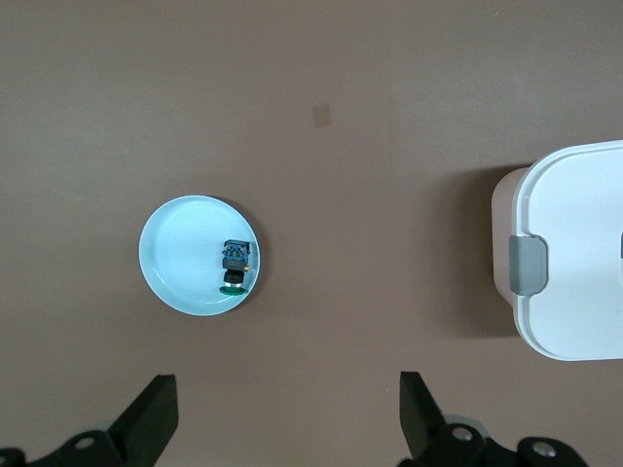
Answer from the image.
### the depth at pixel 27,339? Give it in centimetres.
62.4 cm

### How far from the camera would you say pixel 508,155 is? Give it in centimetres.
52.6 cm

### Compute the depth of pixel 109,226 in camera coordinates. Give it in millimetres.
582 mm

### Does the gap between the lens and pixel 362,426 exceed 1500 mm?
no

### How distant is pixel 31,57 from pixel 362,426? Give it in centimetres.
75.6 cm

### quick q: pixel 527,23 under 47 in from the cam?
yes

